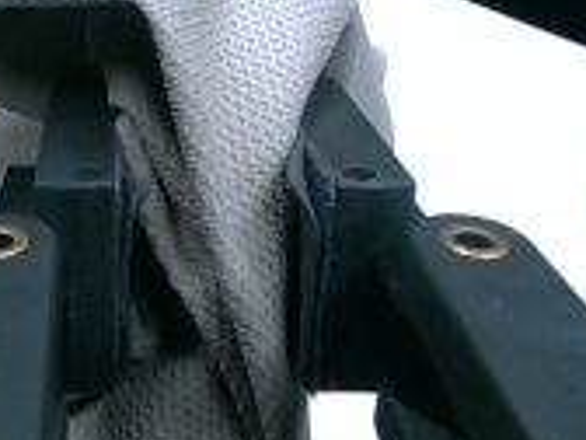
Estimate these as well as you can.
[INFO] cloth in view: yes
